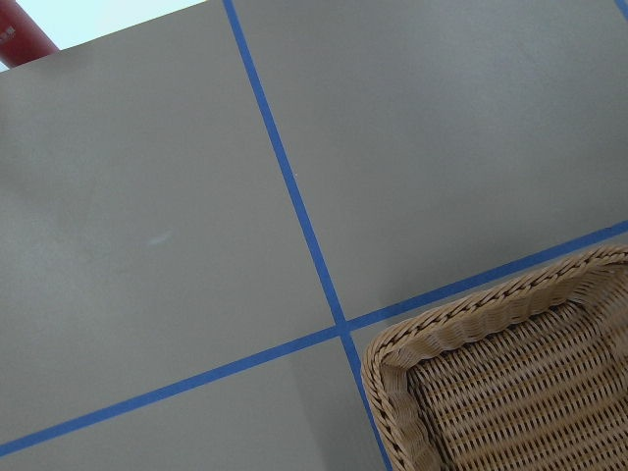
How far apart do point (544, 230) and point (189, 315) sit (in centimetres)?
34.7

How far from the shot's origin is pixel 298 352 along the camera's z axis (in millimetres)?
420

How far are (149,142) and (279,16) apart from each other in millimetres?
205

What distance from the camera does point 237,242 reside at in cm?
45.2

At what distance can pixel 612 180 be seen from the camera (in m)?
0.44

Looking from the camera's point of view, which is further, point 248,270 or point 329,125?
point 329,125

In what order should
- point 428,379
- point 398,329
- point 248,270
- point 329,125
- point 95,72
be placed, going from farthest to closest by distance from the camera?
point 95,72
point 329,125
point 248,270
point 428,379
point 398,329

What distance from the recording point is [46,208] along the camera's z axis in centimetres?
47.6

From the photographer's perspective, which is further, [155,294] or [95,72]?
[95,72]

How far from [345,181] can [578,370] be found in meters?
0.27

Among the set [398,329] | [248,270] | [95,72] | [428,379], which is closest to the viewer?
[398,329]

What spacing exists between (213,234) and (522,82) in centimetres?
35.6

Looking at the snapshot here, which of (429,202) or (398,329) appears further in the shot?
(429,202)

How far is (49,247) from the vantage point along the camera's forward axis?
0.46m

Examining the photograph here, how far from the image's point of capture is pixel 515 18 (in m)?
0.49

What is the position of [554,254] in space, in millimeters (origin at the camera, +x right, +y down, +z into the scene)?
(225, 16, 426)

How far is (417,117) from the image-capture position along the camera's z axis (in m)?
0.47

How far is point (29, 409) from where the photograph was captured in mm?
424

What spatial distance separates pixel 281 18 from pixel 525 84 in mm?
276

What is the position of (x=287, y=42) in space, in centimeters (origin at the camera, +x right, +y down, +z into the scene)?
(-2.9, -21.7, 50.7)

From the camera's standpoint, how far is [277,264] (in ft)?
1.45

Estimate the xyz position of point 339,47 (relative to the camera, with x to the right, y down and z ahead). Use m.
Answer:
(0.027, -0.209, 0.501)

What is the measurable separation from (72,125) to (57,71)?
75 mm
